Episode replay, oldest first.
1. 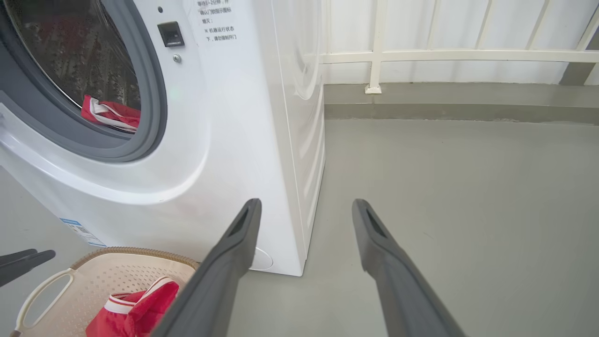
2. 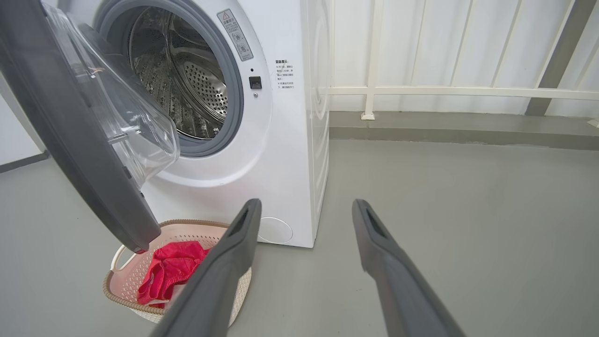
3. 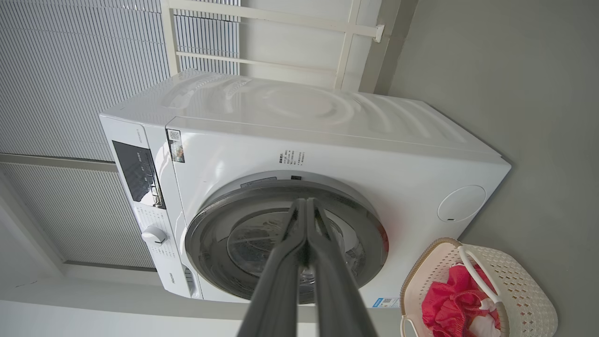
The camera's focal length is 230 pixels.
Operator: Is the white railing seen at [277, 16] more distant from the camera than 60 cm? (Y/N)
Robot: Y
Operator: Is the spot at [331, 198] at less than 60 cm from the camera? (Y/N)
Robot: Y
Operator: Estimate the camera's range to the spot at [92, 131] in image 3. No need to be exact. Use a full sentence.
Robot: The distance between the lens and the spot at [92, 131] in image 3 is 137 cm.
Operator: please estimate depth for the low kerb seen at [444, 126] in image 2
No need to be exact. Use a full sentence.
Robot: The low kerb seen at [444, 126] in image 2 lies at roughly 108 cm from the camera.
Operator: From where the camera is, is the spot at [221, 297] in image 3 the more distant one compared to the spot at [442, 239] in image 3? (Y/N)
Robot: Y
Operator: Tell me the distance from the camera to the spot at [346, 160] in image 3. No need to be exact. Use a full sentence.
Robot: Along the camera's viewing axis, the spot at [346, 160] in image 3 is 42 cm out.
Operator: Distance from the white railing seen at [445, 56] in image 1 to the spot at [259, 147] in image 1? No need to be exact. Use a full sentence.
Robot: The distance separating the spot at [259, 147] in image 1 and the white railing seen at [445, 56] in image 1 is roughly 97 cm.
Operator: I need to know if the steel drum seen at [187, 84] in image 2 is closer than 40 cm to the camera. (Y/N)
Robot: N
